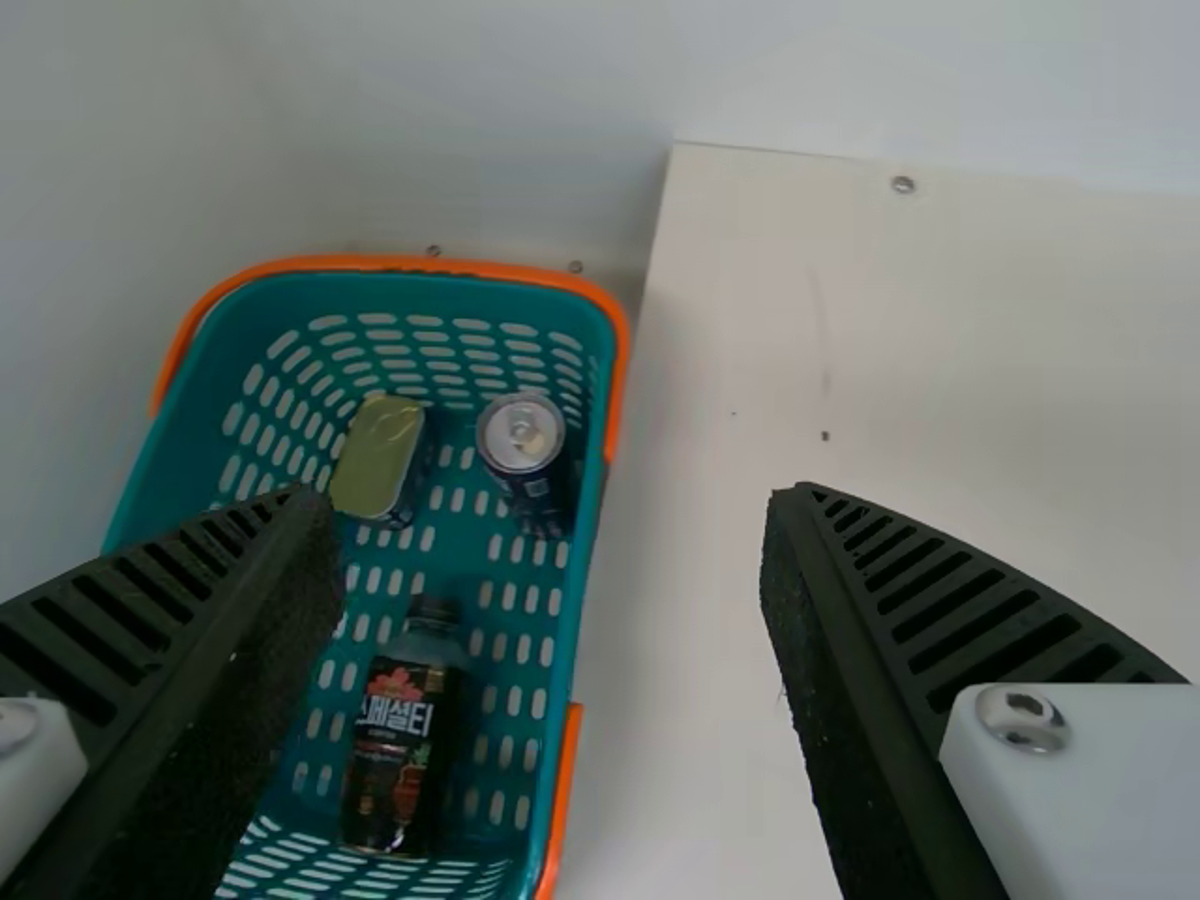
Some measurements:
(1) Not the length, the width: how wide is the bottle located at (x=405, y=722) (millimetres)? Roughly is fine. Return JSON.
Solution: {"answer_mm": 63}
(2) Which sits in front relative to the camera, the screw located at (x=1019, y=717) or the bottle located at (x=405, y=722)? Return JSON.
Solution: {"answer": "screw"}
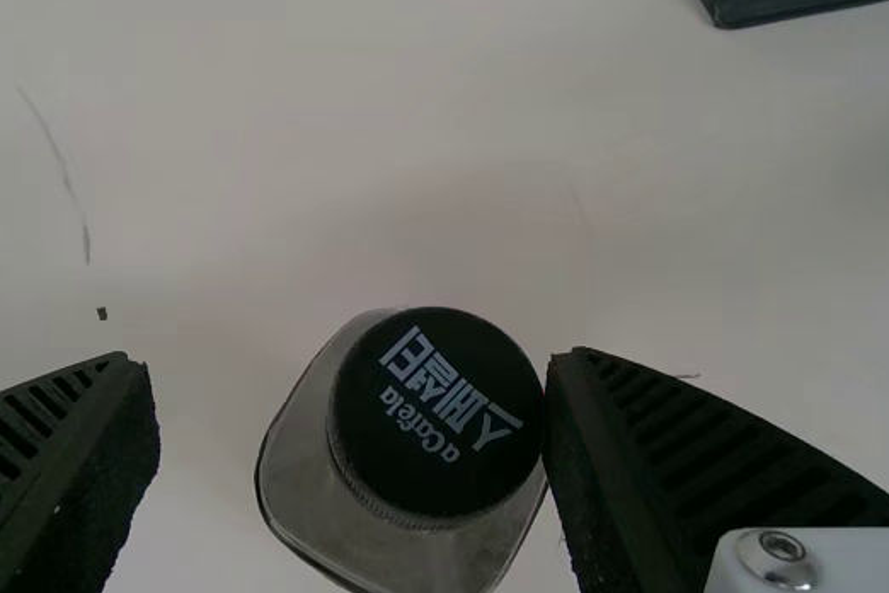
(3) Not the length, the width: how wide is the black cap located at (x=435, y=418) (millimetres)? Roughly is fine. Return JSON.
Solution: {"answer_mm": 37}
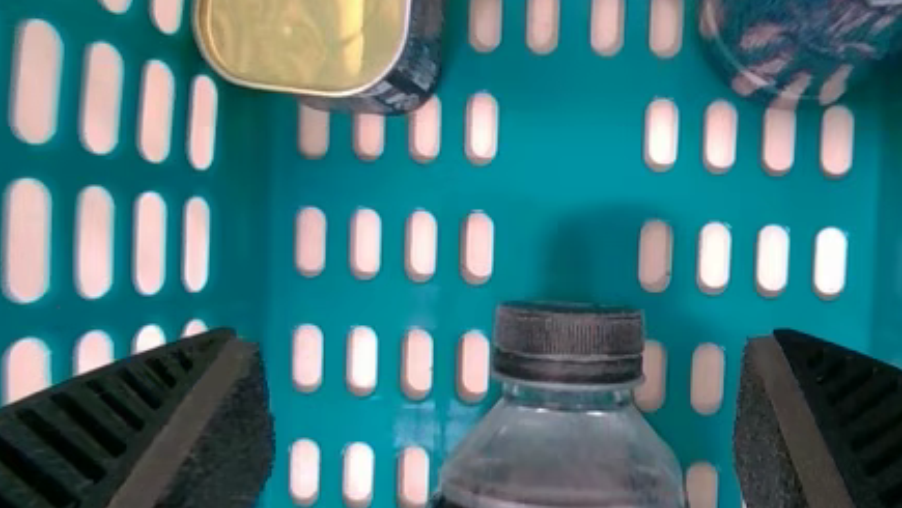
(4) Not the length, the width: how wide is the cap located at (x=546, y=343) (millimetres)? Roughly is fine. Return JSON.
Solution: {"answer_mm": 19}
